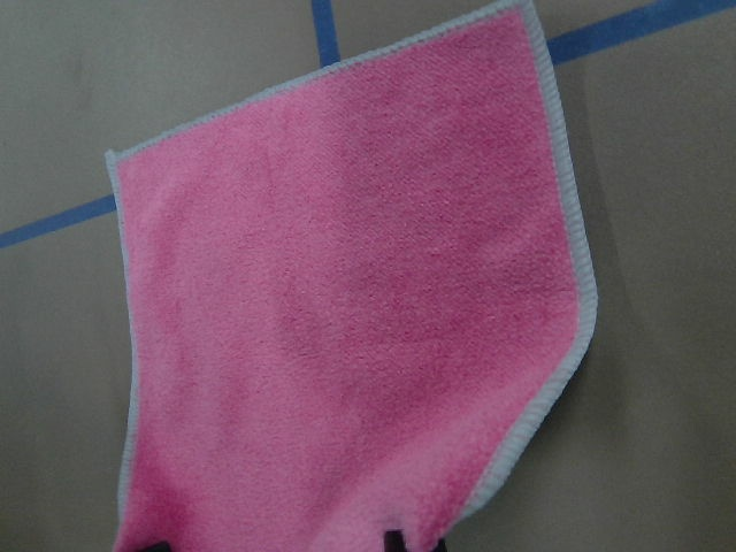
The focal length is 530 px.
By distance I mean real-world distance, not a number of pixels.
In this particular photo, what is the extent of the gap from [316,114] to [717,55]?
0.503 ft

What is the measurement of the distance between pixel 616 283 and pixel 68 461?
33.4 cm

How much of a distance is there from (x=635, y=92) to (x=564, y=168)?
3.4 cm

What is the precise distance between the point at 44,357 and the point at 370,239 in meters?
0.252

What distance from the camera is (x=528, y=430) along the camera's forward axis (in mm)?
181

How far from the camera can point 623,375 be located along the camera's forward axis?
0.603ft

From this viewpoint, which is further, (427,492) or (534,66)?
(534,66)

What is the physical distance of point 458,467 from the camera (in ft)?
0.579

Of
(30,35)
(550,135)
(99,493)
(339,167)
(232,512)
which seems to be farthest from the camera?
(30,35)

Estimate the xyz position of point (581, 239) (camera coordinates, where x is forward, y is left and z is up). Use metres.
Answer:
(0.189, -0.076, 0.012)

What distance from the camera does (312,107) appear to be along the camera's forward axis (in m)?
0.242

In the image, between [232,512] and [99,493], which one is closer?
[232,512]

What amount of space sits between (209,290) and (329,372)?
8.1 cm

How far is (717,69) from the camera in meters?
0.171

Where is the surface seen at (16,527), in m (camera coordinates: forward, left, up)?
(0.363, 0.242, -0.174)

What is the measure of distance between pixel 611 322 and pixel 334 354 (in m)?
0.113

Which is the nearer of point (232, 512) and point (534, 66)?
point (534, 66)

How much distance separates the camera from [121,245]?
30.8cm

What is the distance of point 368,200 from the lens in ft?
0.751

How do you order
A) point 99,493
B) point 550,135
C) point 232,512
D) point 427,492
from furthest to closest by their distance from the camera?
1. point 99,493
2. point 232,512
3. point 550,135
4. point 427,492

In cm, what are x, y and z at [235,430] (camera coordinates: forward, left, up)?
(26.0, 6.5, -7.7)

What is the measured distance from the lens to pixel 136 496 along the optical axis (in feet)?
0.928

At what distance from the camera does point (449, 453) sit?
7.26 inches
